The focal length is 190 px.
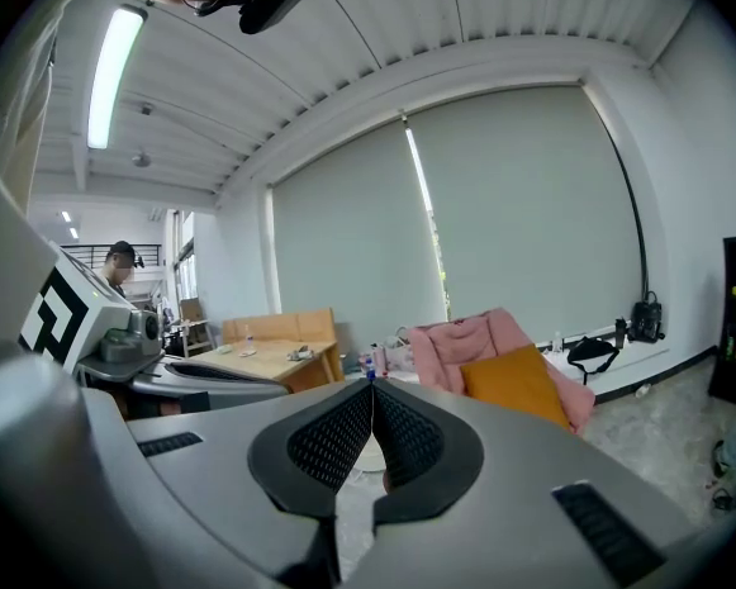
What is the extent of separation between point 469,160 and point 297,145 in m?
1.567

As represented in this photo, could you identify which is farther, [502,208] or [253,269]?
[253,269]

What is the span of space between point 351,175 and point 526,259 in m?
1.544

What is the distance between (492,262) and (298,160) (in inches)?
79.85

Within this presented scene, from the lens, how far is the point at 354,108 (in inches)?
46.66

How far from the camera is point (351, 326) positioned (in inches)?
67.25

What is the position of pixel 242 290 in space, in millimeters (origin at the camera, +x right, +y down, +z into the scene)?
(-1513, -31, 2099)

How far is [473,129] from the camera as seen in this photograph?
1.023 m

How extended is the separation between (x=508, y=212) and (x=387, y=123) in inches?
49.55

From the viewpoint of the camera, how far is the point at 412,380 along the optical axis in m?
1.315

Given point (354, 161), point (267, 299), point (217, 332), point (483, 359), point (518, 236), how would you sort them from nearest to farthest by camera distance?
point (483, 359) < point (518, 236) < point (354, 161) < point (267, 299) < point (217, 332)

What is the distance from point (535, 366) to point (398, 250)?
115.5cm

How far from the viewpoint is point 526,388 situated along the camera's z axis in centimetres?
58.5

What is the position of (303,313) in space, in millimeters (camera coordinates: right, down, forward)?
(-573, 171, 1661)

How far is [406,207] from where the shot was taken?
53.81 inches

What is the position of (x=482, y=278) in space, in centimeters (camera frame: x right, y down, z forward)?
(78.5, -10.7, 118.7)

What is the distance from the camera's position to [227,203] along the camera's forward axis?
2119 millimetres

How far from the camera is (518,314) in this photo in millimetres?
1109

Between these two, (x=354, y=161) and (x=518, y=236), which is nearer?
(x=518, y=236)

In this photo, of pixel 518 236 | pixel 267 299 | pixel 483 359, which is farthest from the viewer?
pixel 267 299

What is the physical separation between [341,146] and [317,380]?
211.6cm

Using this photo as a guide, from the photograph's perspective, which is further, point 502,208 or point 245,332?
point 245,332

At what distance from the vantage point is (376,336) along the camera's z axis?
162.6 cm
